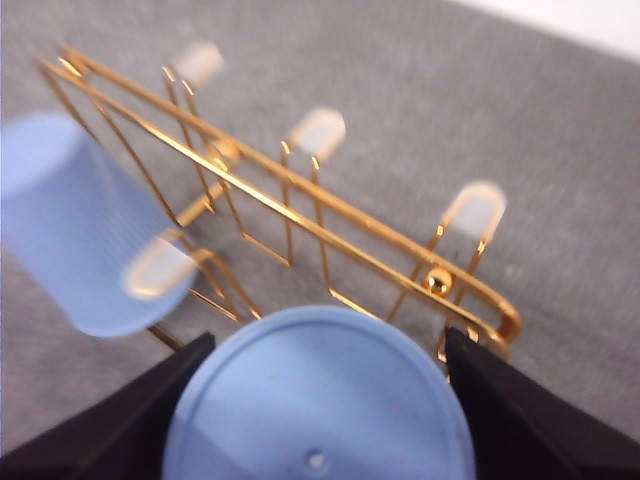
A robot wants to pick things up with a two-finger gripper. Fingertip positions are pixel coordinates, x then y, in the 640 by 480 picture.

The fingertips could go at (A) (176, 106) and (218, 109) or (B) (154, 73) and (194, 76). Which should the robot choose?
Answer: A

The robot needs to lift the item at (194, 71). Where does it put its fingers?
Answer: [[181, 94], [223, 96]]

